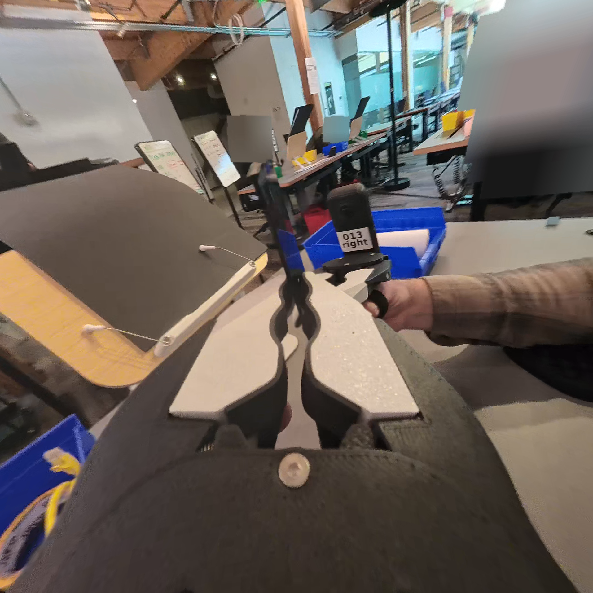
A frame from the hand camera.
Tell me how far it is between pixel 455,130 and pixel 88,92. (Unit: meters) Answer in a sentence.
The straight-line distance between pixel 455,130 and pixel 88,92 is 4.54 metres.

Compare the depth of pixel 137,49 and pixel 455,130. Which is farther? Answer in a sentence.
In this photo, of pixel 137,49 and pixel 455,130, the more distant one is pixel 137,49.

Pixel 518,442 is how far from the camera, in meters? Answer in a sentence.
Pixel 518,442 has a depth from the camera of 0.28 metres.

